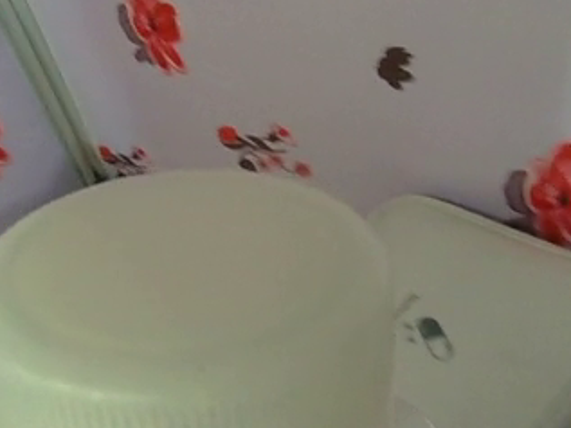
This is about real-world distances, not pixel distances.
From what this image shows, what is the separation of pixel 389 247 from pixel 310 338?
0.569 meters

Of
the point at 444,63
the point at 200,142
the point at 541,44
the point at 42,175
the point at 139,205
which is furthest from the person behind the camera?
the point at 42,175

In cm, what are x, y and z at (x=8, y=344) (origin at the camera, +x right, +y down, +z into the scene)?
(-2.7, 1.3, 6.5)

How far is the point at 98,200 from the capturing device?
8.6 centimetres

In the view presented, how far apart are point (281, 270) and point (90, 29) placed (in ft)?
2.508

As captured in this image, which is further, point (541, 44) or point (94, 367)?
point (541, 44)

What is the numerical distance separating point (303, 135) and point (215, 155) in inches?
5.50

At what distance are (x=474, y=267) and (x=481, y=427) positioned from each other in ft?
0.472

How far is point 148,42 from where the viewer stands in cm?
74.0

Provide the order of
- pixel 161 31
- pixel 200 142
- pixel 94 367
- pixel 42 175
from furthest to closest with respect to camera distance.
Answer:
1. pixel 42 175
2. pixel 200 142
3. pixel 161 31
4. pixel 94 367

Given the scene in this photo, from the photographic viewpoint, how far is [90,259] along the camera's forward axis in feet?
0.246

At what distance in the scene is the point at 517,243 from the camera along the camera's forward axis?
1.985 ft

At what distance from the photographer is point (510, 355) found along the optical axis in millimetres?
536

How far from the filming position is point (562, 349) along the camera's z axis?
530 mm

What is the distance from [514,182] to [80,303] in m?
0.594

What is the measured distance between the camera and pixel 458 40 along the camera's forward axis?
0.558 m

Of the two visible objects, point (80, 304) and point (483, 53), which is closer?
point (80, 304)

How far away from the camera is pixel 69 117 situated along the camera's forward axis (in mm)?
898

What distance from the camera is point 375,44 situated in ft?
1.959

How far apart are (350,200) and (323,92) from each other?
0.429ft

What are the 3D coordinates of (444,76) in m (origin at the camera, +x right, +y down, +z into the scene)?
(0.126, -0.112, 0.586)

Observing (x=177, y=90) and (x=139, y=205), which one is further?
(x=177, y=90)

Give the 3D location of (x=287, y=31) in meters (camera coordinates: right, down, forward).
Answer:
(0.000, -0.164, 0.636)
